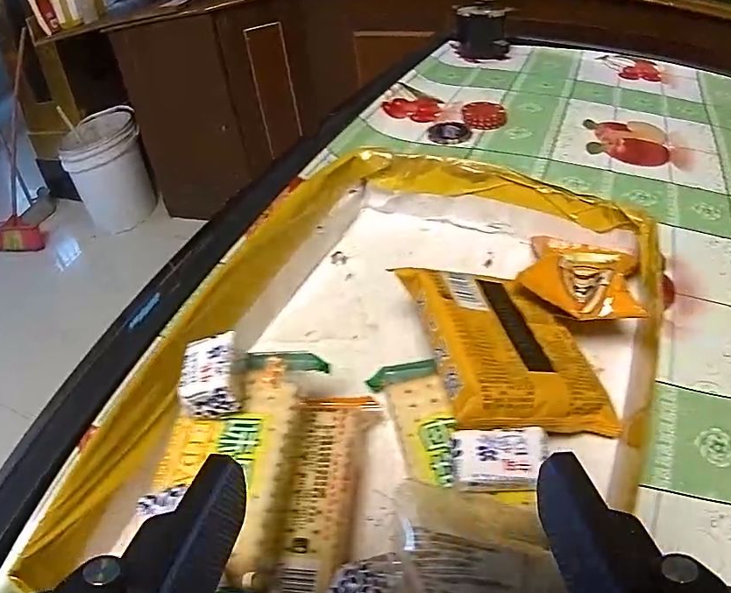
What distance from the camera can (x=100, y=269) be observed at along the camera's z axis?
1.682m

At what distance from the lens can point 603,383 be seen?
22.8 centimetres

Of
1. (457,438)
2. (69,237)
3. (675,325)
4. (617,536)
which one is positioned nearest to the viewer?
(617,536)

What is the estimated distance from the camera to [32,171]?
2.167m

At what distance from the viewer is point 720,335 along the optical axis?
24.0cm

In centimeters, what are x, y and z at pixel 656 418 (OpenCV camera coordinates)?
(13.0, 5.4, 21.2)

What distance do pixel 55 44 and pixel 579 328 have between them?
2.010 m

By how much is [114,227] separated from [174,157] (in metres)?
0.399

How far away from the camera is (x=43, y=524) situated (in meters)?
0.160

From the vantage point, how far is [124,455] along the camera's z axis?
198mm

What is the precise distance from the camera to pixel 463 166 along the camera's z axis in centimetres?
30.3

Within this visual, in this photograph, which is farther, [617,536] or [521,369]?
[521,369]

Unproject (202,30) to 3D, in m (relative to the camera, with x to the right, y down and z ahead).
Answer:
(-0.439, -0.713, 1.278)

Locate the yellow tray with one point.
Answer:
(644, 349)

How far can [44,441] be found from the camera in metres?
0.233

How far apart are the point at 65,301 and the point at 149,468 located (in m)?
1.645

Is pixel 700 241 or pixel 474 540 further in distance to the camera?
pixel 700 241

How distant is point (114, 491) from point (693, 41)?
4.368ft
